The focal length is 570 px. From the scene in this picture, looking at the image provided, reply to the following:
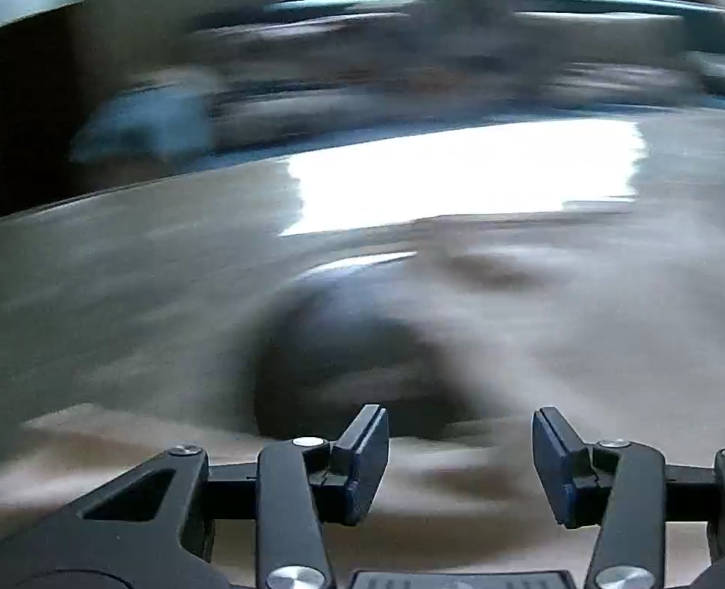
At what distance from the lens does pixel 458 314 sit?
1.040 feet

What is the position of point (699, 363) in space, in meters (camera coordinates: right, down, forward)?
(0.176, 0.038, 0.260)

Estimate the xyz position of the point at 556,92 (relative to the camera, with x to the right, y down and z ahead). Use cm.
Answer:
(65.3, -70.2, 179.1)

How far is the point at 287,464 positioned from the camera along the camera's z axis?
0.318 feet

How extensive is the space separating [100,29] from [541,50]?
5.098 feet

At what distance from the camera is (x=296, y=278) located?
375 mm

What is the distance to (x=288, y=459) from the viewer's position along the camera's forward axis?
9.9 centimetres

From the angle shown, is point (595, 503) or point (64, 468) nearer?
point (595, 503)

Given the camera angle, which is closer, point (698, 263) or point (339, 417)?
point (339, 417)

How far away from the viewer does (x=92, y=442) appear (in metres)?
0.260

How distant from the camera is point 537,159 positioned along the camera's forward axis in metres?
0.512

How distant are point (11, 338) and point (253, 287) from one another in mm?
184

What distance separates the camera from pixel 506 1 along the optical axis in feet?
5.455

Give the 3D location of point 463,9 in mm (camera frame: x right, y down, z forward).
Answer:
(299, -926, 1654)

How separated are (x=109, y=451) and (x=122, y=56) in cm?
190.6

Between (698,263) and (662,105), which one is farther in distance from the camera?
(662,105)

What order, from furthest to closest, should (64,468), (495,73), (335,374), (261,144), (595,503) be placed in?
(495,73), (261,144), (335,374), (64,468), (595,503)

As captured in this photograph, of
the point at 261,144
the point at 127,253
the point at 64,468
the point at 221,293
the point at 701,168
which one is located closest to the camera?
the point at 64,468

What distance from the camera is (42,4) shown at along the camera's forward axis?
1.874 metres

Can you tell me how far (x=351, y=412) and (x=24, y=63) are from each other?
7.301 feet

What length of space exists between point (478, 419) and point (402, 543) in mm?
78

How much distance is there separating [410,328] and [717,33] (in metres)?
2.408

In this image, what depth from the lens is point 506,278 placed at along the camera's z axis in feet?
1.125
